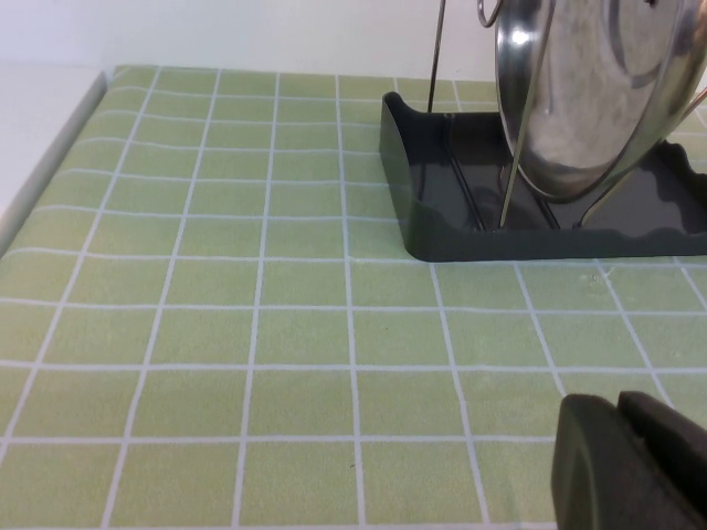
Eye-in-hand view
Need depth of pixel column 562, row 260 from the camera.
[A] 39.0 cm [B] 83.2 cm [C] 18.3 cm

A

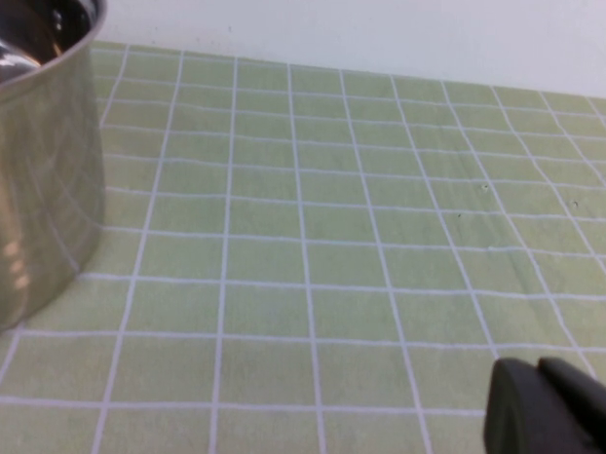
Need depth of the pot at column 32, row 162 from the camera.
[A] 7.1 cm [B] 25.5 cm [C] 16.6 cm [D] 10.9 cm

B

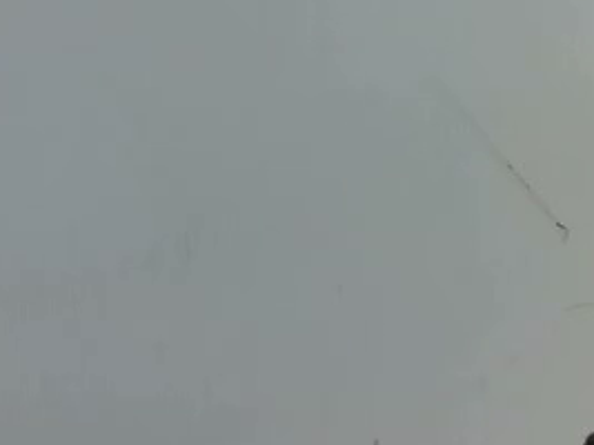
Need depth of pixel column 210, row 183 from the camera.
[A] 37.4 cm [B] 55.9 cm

B

